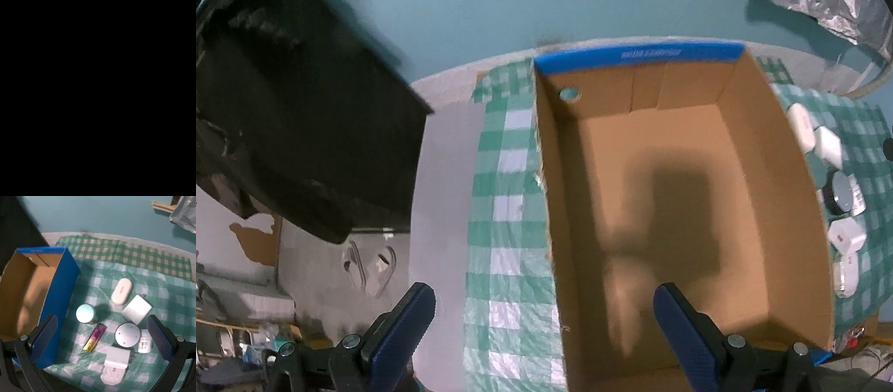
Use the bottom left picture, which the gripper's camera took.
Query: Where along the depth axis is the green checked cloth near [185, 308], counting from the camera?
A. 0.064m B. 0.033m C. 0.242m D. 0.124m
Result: C. 0.242m
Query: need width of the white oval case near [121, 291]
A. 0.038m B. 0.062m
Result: A. 0.038m
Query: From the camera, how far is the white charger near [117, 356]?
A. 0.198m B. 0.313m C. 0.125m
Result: A. 0.198m
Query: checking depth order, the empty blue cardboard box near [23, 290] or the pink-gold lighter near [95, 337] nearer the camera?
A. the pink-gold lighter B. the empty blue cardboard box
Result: A. the pink-gold lighter
